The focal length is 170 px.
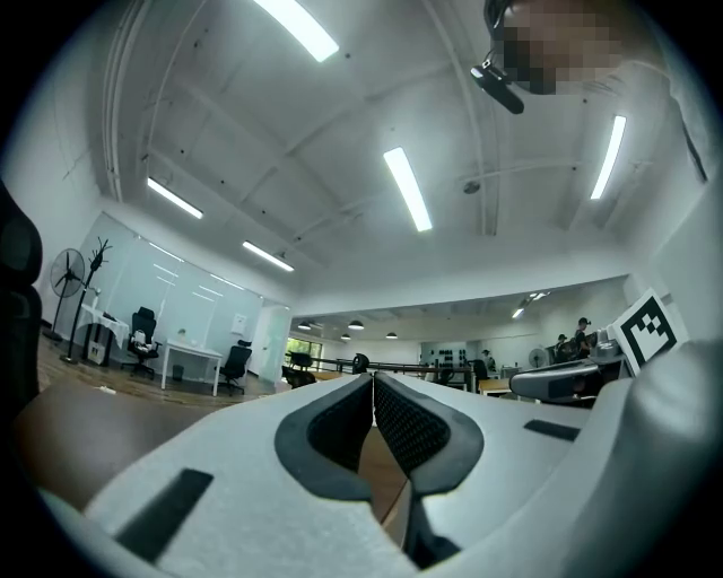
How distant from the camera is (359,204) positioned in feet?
9.632

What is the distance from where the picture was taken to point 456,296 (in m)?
2.701

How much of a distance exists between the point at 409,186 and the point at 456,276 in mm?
1855

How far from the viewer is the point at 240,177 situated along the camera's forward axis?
2.345m

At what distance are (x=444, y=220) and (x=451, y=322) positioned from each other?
3.121 meters

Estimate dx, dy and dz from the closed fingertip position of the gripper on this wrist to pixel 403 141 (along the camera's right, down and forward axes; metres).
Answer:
(0.476, -2.045, 1.758)

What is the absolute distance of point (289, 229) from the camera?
3.701 meters

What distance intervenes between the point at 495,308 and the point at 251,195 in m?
7.264

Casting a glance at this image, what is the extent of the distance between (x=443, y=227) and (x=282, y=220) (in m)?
3.440

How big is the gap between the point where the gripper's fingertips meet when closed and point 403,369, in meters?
3.060

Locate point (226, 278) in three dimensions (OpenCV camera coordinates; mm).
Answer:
(-3227, -220, 3226)

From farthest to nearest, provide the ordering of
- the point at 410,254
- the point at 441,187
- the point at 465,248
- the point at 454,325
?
the point at 454,325 → the point at 410,254 → the point at 465,248 → the point at 441,187

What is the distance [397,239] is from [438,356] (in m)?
3.570

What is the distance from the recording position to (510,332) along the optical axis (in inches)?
169.74

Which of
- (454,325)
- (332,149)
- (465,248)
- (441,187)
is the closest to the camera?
(332,149)

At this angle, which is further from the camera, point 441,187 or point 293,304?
point 293,304

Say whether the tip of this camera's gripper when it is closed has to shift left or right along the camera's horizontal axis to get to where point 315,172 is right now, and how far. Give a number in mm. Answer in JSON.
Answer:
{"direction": "left", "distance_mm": 865}

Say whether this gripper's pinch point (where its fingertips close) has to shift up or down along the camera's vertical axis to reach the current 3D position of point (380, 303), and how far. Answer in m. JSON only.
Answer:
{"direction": "down", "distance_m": 0.252}

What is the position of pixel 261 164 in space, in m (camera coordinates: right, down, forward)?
(-1.765, -2.054, 2.179)

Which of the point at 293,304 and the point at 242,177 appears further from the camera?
the point at 293,304

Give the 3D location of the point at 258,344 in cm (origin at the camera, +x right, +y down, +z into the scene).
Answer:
(-323.3, 168.1, 436.5)

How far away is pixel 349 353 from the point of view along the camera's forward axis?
5195 mm

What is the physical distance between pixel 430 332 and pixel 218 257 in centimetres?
589.3

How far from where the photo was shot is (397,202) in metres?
2.855

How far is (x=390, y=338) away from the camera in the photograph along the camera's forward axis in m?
4.892

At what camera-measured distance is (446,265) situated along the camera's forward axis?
2.991 meters

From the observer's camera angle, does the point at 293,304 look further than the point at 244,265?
Yes
